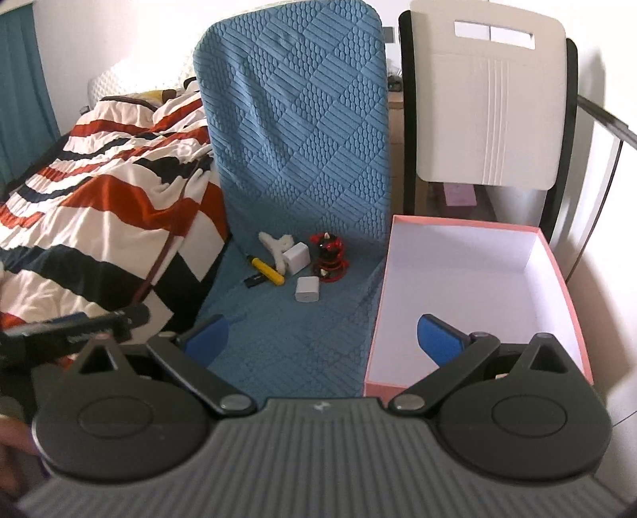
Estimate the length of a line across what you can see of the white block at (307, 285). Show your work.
Actual size: about 5.0 cm
Edge pixels: (307, 276), (307, 302)
Size in pixels = 302 - 276 = 26 px
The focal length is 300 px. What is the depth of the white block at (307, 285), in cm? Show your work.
Depth = focal length * actual size / size in pixels = 300 * 5.0 / 26 = 57.7 cm
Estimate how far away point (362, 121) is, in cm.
46.6
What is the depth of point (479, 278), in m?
0.535
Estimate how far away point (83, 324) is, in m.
0.149
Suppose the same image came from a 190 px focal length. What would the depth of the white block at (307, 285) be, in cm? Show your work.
Depth = focal length * actual size / size in pixels = 190 * 5.0 / 26 = 36.5 cm
